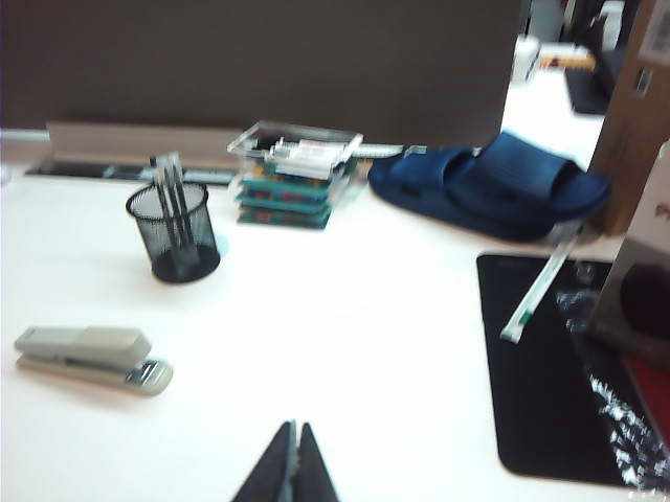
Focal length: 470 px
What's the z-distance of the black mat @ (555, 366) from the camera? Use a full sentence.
The black mat appears at a camera distance of 0.451 metres.
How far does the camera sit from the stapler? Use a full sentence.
In camera coordinates, the stapler has a depth of 0.466 metres.
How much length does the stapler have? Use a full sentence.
Lengthwise, the stapler comes in at around 0.153 metres.
